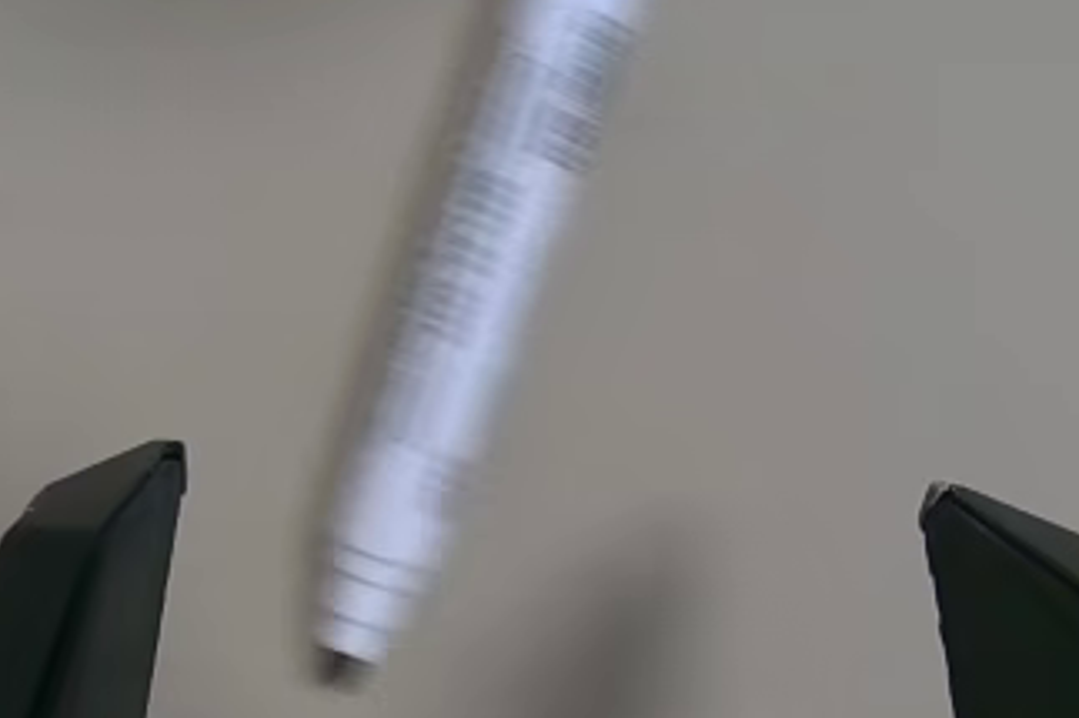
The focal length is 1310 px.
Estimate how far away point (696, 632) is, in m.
0.166
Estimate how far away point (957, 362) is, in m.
0.156
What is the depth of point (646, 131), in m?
0.162
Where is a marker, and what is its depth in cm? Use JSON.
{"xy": [492, 238], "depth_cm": 16.5}
